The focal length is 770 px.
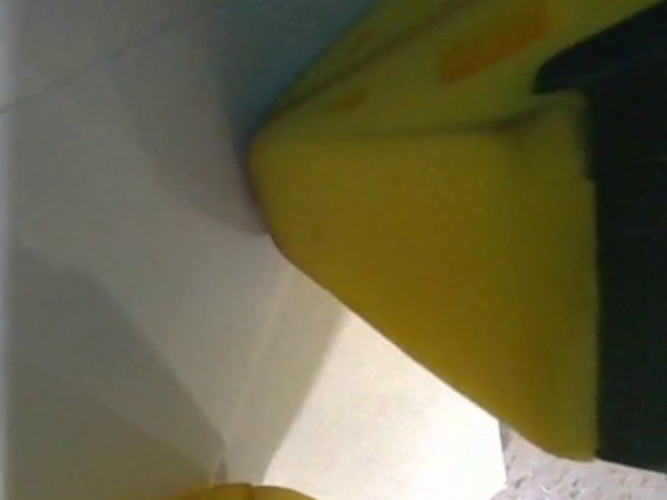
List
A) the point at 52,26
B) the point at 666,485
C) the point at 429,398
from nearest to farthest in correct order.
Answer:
the point at 52,26, the point at 429,398, the point at 666,485

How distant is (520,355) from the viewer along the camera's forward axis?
6.3cm

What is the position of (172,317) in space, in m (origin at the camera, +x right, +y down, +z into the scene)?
(-0.017, 0.007, 0.080)

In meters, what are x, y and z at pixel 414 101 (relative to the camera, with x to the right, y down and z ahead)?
(0.006, -0.012, 0.063)

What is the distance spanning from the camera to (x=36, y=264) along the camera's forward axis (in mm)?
68

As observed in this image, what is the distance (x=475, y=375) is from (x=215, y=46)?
40 mm

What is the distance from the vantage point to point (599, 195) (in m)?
0.053

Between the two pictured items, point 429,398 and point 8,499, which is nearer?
point 8,499

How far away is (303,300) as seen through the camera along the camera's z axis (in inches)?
3.67

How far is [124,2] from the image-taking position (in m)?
0.067

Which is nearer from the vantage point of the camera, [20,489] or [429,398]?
[20,489]

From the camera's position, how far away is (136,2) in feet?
0.222

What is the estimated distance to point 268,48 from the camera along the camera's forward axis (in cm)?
7.9

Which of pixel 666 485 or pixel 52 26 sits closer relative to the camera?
pixel 52 26

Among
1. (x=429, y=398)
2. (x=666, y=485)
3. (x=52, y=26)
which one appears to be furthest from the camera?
(x=666, y=485)

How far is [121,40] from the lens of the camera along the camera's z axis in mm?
68

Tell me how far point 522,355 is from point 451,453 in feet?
0.225

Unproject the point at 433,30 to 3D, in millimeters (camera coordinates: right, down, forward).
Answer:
(9, -20, 70)

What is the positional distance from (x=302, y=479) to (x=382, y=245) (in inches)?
1.84

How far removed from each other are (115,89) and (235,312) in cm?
2.9

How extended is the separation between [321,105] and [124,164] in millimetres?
20

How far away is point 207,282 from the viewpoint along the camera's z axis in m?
0.082

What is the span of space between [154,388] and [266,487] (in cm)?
1.9
